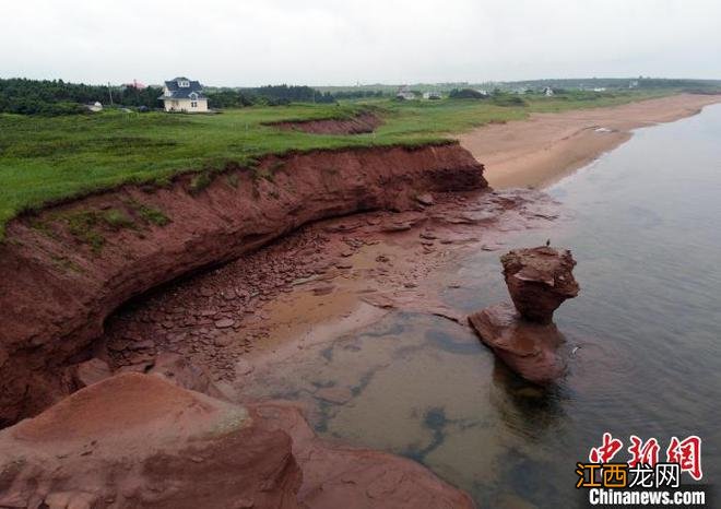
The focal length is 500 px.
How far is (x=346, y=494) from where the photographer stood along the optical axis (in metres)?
8.74

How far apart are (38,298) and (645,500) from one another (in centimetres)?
1300

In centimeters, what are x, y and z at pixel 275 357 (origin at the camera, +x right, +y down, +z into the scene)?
(-228, 279, 1338)

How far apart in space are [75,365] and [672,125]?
87464 millimetres

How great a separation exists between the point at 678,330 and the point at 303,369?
439 inches

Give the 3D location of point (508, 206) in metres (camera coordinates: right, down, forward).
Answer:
(8.50, -2.73, 28.45)

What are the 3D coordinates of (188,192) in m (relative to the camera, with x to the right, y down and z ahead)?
(-6.04, -2.17, 17.41)

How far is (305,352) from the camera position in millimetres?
13688

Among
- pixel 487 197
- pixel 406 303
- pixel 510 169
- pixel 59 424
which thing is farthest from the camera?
pixel 510 169

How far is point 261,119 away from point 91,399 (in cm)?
3432

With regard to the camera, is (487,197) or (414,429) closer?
(414,429)

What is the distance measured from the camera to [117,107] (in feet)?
173

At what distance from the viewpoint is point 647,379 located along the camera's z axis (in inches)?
487

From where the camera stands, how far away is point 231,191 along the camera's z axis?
18.8 meters

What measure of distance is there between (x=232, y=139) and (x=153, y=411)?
2016 cm

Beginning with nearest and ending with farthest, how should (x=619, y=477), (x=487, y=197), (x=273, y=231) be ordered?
(x=619, y=477) → (x=273, y=231) → (x=487, y=197)

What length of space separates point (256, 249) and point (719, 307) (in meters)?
16.2

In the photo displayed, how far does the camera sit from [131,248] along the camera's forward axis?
1405 cm

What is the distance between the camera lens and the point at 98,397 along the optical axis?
6703 millimetres

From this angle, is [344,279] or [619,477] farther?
[344,279]

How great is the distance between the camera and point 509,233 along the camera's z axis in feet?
80.1

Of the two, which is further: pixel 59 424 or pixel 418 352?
pixel 418 352

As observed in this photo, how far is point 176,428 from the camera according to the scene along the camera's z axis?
6.25 m
